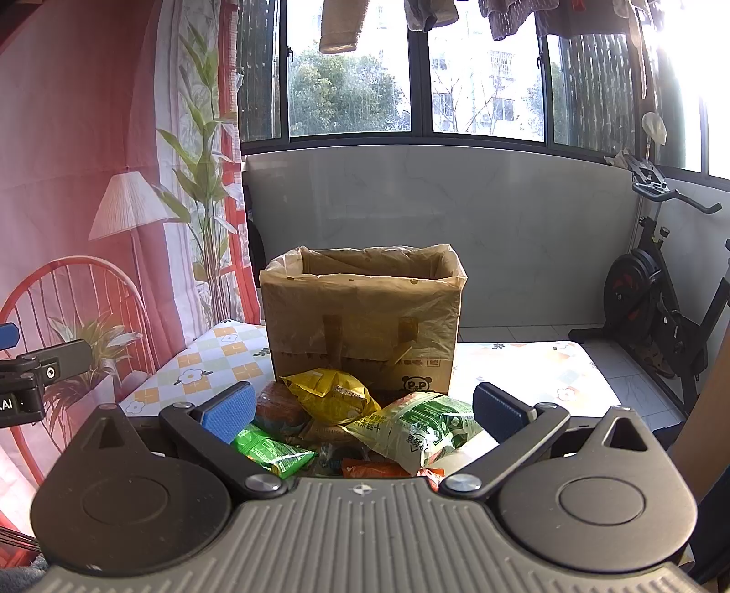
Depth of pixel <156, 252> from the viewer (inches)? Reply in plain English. The depth is 26.4 inches.
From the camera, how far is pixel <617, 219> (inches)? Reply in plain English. It's about 60.3 inches away.
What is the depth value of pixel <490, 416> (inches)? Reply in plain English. That's 4.2 inches.
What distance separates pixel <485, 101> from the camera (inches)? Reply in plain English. Estimated at 60.3 inches.
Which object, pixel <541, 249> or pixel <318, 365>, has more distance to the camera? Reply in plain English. That's pixel <541, 249>.
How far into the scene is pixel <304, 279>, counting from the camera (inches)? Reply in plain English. The depth is 19.2 inches.
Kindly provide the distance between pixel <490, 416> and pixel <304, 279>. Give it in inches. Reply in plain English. Roughly 16.0 inches.
